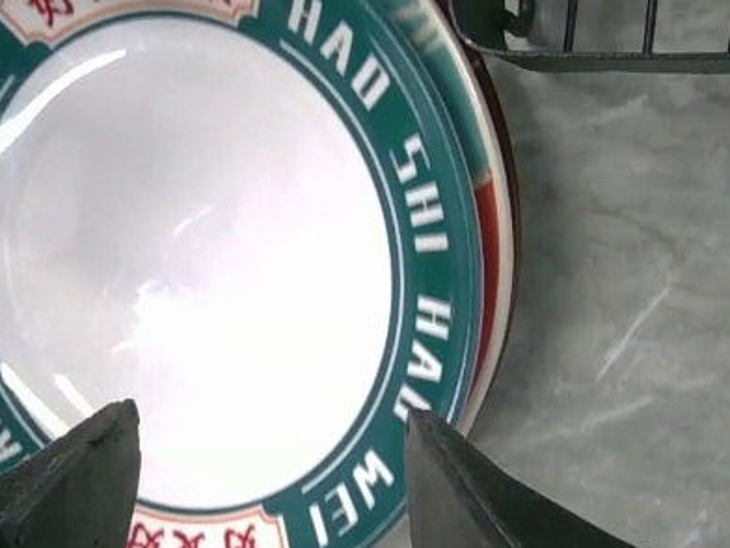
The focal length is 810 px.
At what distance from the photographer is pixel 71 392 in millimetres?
259

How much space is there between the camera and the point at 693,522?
0.752ft

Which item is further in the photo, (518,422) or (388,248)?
(518,422)

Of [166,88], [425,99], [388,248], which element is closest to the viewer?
[425,99]

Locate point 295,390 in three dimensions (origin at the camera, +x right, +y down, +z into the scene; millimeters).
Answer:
(-21, 34, 232)

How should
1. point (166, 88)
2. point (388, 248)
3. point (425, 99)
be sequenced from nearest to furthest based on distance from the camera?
1. point (425, 99)
2. point (388, 248)
3. point (166, 88)

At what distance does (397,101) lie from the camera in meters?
0.198

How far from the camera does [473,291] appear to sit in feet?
0.631

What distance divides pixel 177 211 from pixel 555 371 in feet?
0.395

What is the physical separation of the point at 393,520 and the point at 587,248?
0.091 m

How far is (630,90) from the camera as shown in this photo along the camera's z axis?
219 millimetres

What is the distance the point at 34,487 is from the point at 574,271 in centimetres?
16.9

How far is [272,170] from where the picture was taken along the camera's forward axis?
227 millimetres

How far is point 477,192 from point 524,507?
11.1cm

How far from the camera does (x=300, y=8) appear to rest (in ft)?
0.673

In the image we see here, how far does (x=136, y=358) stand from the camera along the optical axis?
251 millimetres

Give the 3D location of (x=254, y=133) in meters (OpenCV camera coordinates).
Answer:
(-0.031, -0.039, 0.227)

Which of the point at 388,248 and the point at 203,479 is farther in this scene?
the point at 203,479

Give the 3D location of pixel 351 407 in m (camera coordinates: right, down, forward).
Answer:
(-0.004, 0.037, 0.223)

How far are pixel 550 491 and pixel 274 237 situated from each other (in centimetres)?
11.1

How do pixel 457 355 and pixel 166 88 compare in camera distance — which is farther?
pixel 166 88

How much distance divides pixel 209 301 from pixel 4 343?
0.262 feet

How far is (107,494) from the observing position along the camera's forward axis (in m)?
0.118
